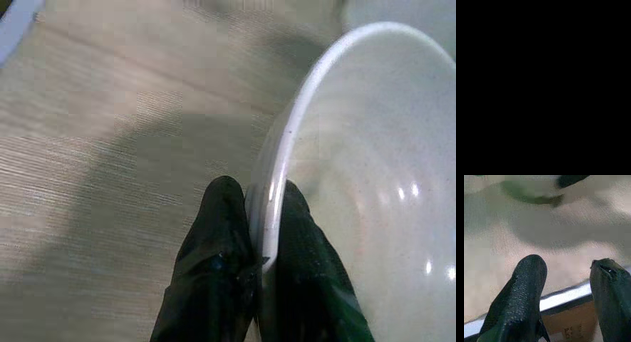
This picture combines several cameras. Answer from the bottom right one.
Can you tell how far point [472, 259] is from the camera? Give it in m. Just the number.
0.251
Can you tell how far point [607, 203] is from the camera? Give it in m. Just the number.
0.286
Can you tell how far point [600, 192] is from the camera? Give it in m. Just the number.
0.307
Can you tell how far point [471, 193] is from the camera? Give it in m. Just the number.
0.356
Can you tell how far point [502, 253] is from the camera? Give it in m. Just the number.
0.251
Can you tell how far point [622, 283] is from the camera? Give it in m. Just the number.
0.069
